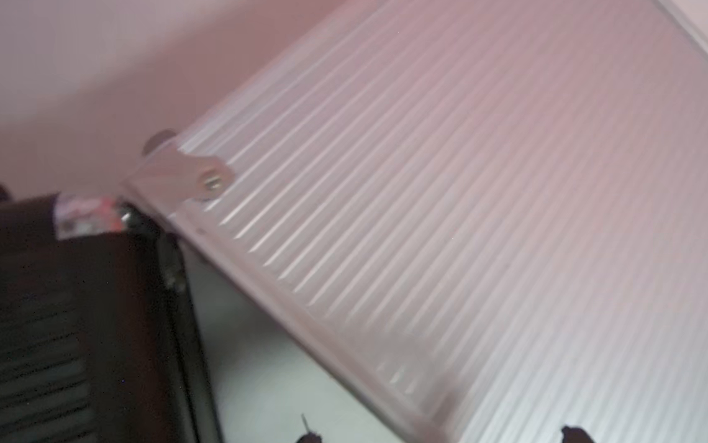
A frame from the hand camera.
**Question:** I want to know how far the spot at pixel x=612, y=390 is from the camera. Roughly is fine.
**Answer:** About 12 cm.

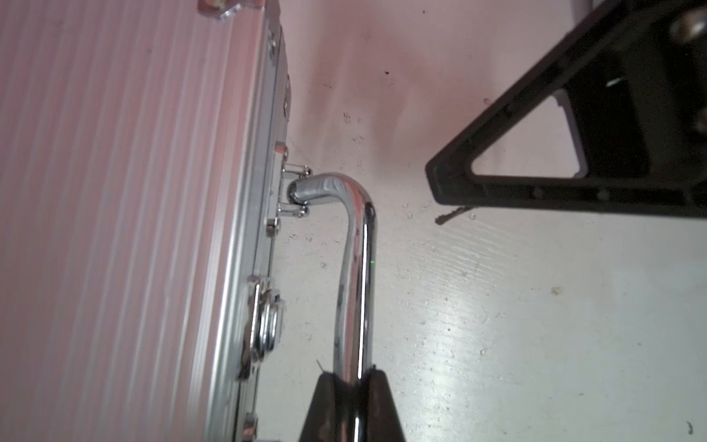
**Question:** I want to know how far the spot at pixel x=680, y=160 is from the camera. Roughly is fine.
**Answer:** About 9 cm.

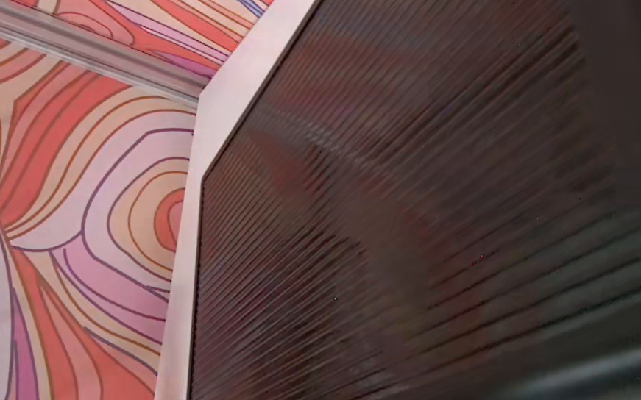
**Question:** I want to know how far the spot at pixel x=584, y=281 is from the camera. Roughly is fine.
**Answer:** About 9 cm.

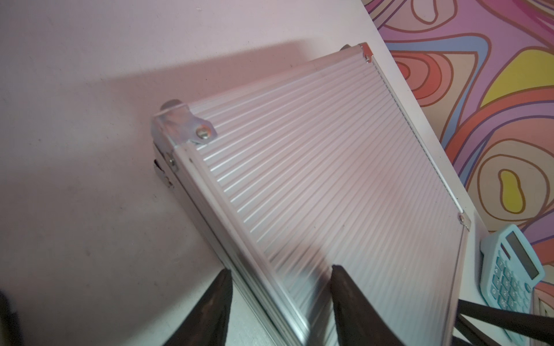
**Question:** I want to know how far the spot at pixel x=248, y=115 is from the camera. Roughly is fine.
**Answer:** About 10 cm.

